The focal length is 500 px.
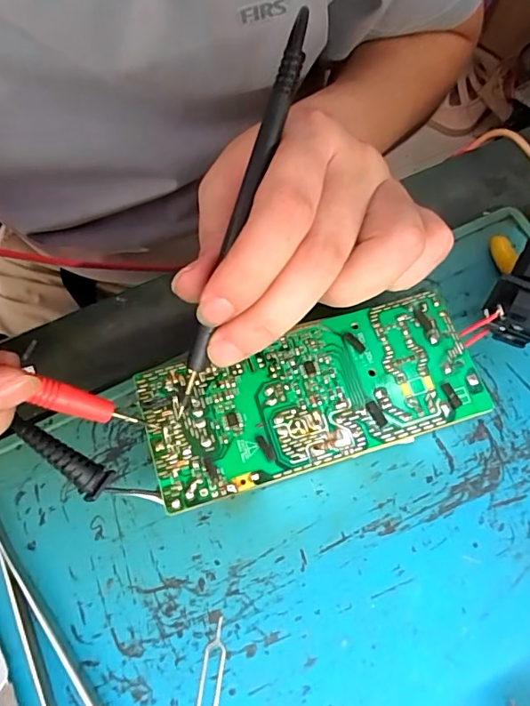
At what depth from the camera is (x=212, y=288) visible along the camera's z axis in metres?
0.17

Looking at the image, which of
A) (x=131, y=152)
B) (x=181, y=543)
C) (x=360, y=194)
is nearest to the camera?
(x=360, y=194)

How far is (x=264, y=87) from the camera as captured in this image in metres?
0.29

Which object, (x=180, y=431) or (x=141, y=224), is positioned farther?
(x=141, y=224)

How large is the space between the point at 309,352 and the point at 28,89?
0.20 metres

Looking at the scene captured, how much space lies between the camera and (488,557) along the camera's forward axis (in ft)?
0.66

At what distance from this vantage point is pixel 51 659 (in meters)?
0.18

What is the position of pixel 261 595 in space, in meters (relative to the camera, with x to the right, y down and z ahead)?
(-0.001, 0.094, 0.195)

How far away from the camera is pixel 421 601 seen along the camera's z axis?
0.20m

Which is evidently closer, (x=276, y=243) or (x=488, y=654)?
(x=276, y=243)

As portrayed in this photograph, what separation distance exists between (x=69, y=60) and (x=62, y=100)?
0.03 meters

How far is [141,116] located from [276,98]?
5.96 inches

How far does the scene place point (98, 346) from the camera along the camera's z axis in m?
0.23

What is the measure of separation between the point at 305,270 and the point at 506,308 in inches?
3.71

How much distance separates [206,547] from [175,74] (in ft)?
0.78

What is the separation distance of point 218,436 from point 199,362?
30mm

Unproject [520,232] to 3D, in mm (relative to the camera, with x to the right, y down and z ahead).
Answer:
(129, -61, 255)

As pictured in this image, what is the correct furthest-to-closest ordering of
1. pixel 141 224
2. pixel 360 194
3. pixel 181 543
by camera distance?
pixel 141 224 > pixel 181 543 > pixel 360 194

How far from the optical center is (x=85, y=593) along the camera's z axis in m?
0.19

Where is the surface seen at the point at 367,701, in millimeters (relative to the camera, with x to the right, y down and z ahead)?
(37, 127, 183)

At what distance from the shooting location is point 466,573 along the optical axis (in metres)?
0.20

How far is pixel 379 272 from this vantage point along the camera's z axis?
0.17 metres

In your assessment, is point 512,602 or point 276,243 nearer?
point 276,243
